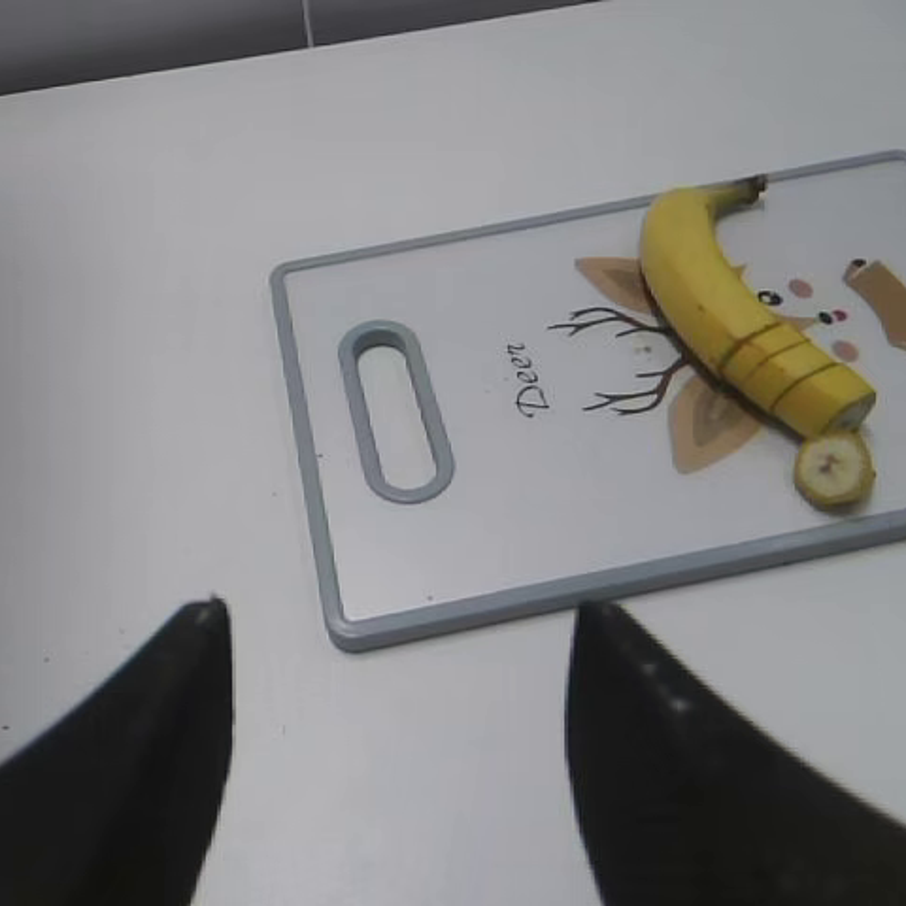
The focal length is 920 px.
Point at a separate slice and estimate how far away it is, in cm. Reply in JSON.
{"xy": [838, 470], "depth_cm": 37.3}
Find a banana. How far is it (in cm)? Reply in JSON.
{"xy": [720, 304], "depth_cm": 40.8}
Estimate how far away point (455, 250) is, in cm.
49.4
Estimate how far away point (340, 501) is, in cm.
39.7
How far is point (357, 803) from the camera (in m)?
0.323
